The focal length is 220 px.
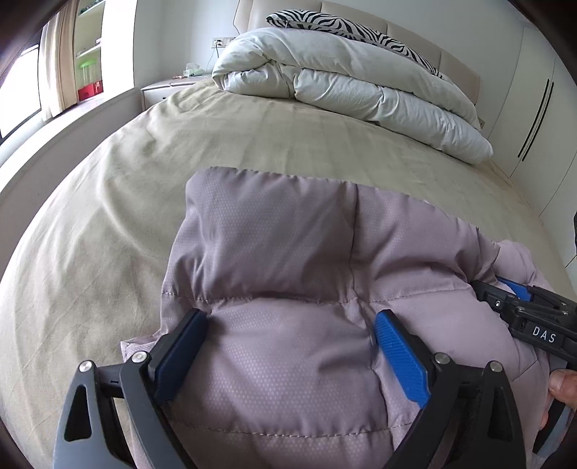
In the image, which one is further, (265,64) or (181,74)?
(181,74)

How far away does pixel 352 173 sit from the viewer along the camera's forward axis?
0.29 metres

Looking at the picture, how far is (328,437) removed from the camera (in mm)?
67

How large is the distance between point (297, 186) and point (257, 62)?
57.8 centimetres

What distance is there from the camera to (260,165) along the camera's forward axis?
10.11 inches

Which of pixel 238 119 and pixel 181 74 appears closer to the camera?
pixel 238 119

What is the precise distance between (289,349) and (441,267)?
0.11 m

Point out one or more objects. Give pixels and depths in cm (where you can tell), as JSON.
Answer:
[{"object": "mauve puffer jacket", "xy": [289, 253], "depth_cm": 11.2}, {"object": "white nightstand", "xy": [162, 88], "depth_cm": 91.2}, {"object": "zebra-print pillow", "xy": [342, 25]}, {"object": "folded white duvet", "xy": [342, 83], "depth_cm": 46.1}, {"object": "beige bed sheet", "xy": [108, 217], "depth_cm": 15.8}]

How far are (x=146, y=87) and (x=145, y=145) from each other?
1.33 m

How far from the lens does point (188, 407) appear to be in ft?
0.23

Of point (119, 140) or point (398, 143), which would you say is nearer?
point (119, 140)

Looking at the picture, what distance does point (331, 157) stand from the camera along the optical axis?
310mm

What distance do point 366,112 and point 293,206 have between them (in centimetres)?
57.2

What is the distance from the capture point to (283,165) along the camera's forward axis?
26.6cm

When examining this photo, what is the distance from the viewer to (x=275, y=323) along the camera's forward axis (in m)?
0.10

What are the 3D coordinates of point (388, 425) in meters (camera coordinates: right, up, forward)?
(0.046, -0.081, 0.070)

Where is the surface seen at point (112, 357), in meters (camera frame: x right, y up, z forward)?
(-0.114, -0.070, 0.096)

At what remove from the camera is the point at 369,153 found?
35.7 cm
